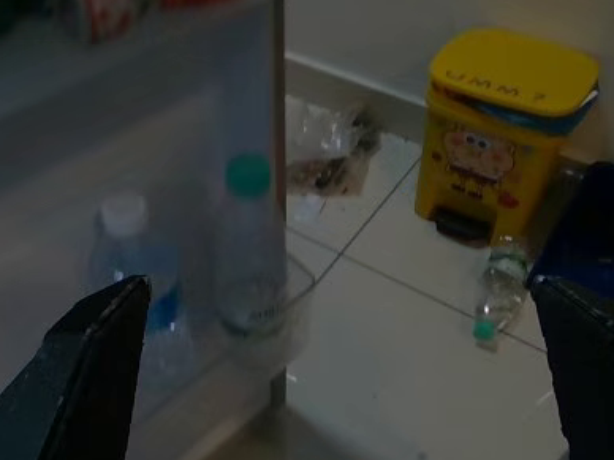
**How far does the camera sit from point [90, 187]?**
15.4 in.

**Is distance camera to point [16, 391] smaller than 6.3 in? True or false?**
True.

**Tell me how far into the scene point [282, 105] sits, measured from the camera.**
19.9 in.

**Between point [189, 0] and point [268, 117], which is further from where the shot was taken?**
Point [268, 117].

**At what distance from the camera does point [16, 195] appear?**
14.3 in.

